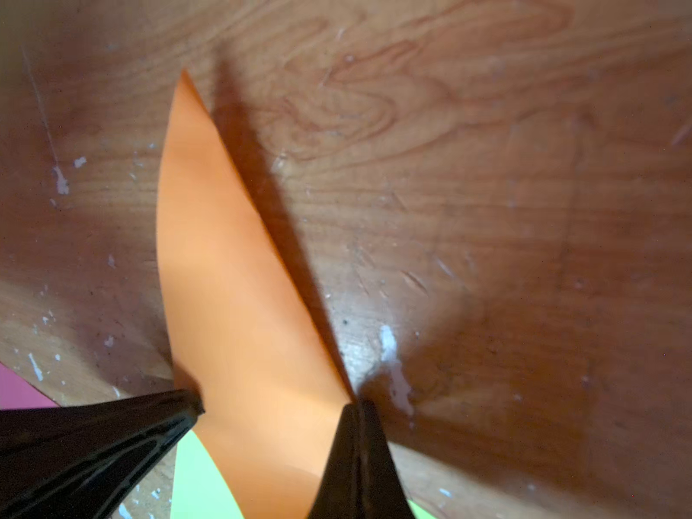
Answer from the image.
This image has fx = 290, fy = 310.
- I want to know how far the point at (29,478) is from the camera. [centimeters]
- About 9.6 cm
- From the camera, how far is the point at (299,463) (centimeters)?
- About 11.6 cm
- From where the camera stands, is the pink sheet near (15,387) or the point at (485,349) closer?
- The point at (485,349)
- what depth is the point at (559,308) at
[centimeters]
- About 6.8 cm
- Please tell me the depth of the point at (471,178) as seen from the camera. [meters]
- About 0.070 m
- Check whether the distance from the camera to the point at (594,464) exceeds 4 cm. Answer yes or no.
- Yes
